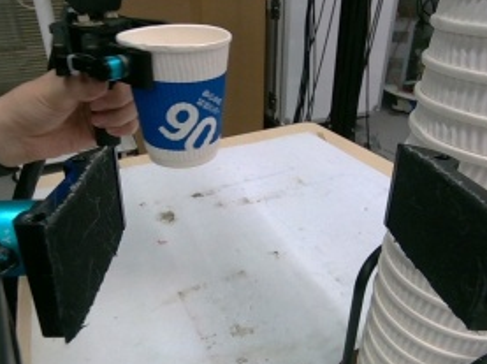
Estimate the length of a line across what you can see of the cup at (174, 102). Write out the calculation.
Physical size ≈ 10.5 cm
Opposite edges: (174, 25), (174, 166)
Size in the image = 166 − 25 = 141 px
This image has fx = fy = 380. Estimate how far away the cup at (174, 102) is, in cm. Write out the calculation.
Distance from the camera = focal length × physical size / size in the image = 380 × 10.5 / 141 = 28.3 cm
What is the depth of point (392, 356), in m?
0.211
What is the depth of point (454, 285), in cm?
8.1
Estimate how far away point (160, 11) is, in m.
1.771
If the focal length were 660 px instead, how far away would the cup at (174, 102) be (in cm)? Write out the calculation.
Distance from the camera = focal length × physical size / size in the image = 660 × 10.5 / 141 = 49.1 cm
